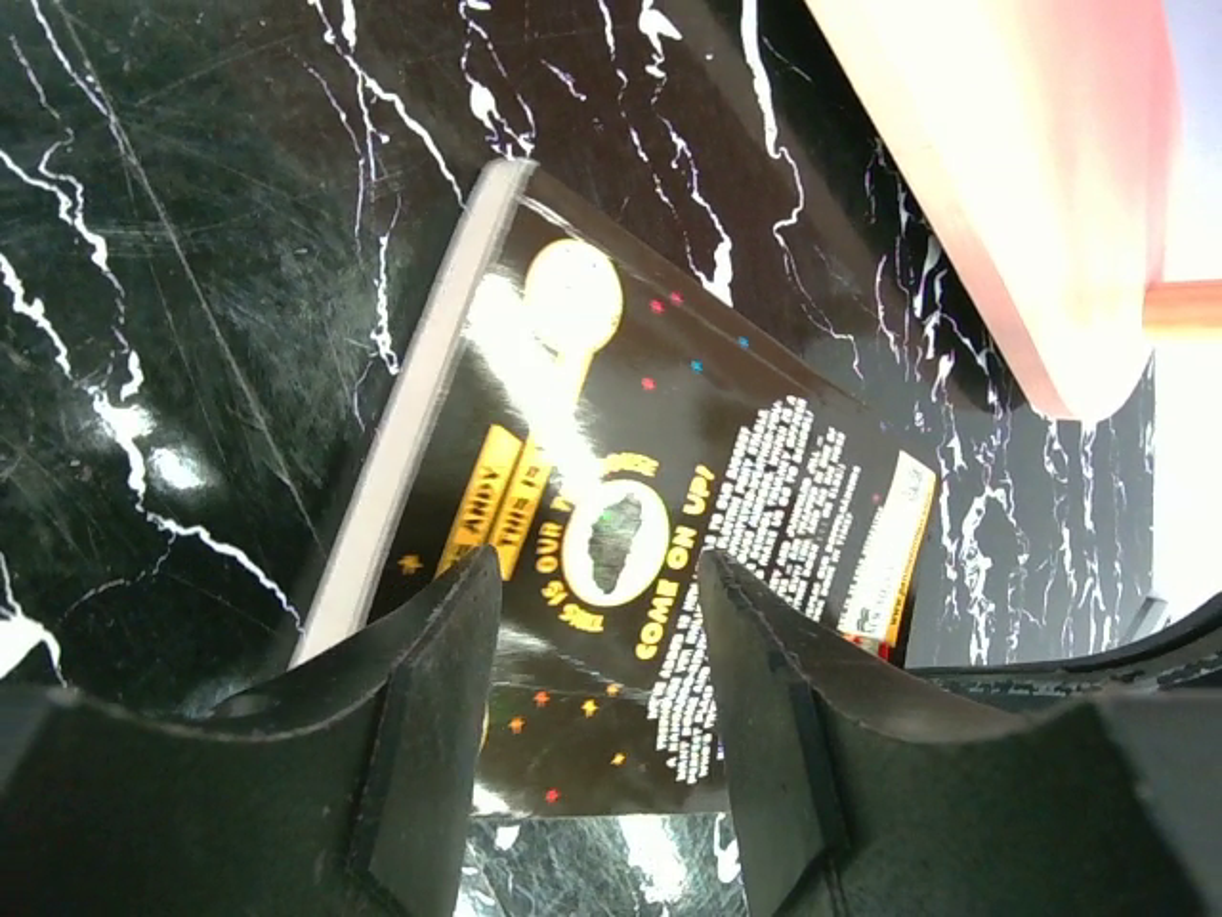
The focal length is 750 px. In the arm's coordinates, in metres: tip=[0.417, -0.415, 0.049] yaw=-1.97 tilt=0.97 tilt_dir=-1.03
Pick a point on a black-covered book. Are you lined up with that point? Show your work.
Black-covered book: pixel (587, 421)
Going straight down, the gripper lands at: (550, 544)
Error right in the picture ≈ 0.010 m
Error up in the picture ≈ 0.027 m
Picture right, in the arm's axes = (cos(yaw), sin(yaw)) = (cos(-1.97), sin(-1.97)) = (-0.389, -0.921)
Picture up, in the arm's axes = (-sin(yaw), cos(yaw)) = (0.921, -0.389)
Move = error right · picture right + error up · picture up = 0.010 · (-0.389, -0.921) + 0.027 · (0.921, -0.389) = (0.021, -0.020) m
Goal = tip + move = (0.417, -0.415) + (0.021, -0.020) = (0.438, -0.435) m
Length of the move = √(0.021² + (-0.020)²) = 0.029 m
Lined up (within 0.02 m)? 0.029 ≥ 0.02, so no
